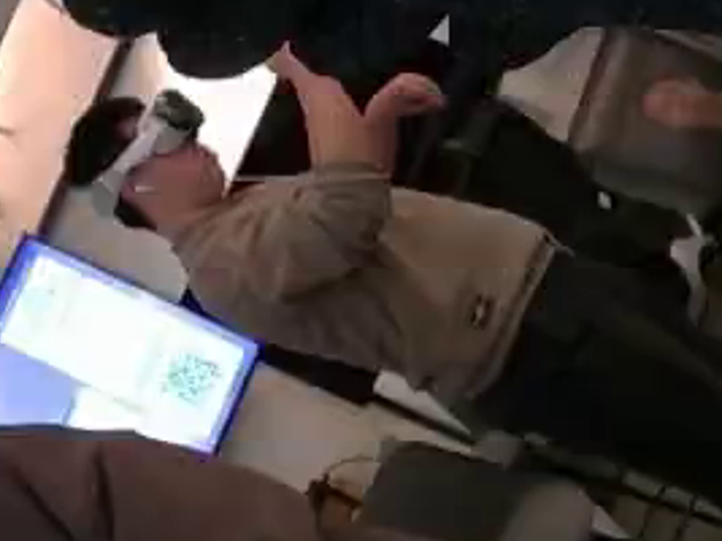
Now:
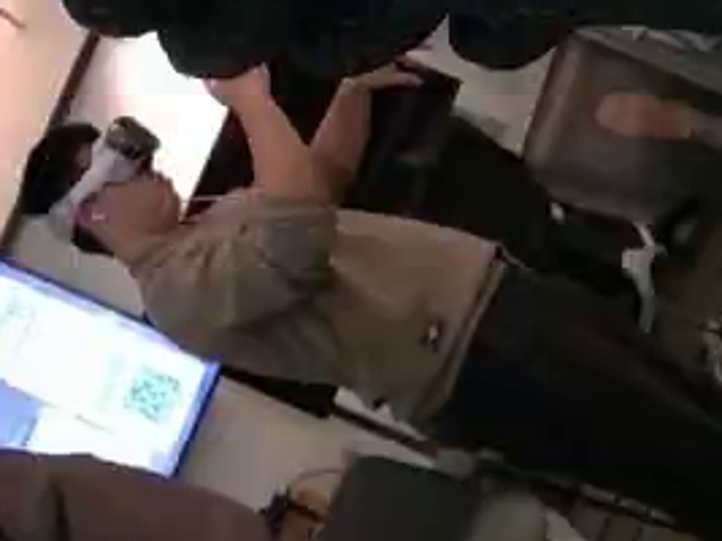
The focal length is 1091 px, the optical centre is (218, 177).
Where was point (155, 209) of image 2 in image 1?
[200, 183]
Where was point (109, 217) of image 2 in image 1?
[154, 189]
